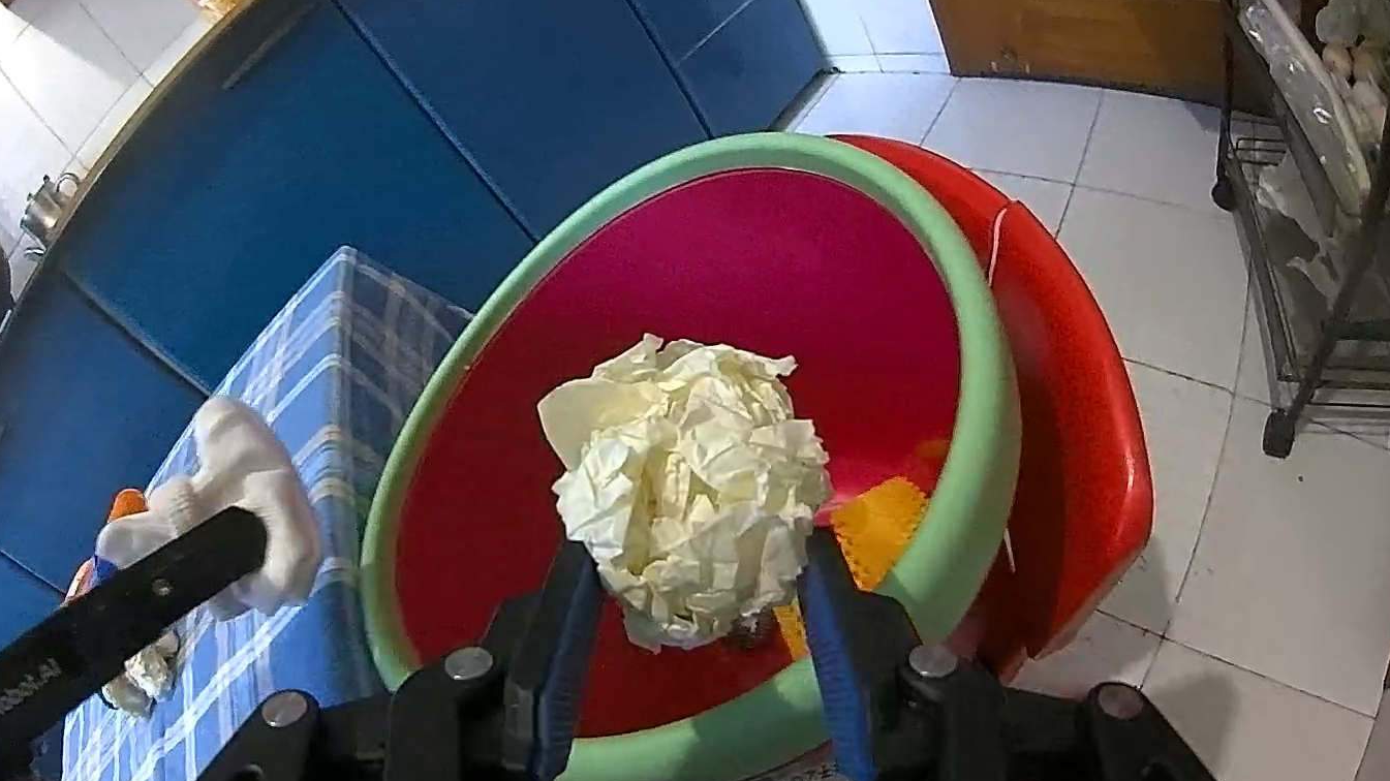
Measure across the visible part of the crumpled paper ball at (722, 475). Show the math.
True span ≈ 4.9 cm
Edges: (565, 530), (820, 441)
Apparent span = √((820 - 565)² + (530 - 441)²) = 270 px
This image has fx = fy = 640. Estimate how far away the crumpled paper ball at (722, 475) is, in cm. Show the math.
Depth = focal length · true span / apparent span = 640 · 4.9 / 270 = 11.6 cm
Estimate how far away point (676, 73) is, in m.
1.003
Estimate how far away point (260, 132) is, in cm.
58.4
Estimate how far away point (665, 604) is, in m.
0.104
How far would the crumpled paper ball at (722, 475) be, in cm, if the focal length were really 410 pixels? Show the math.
Depth = focal length · true span / apparent span = 410 · 4.9 / 270 = 7.4 cm
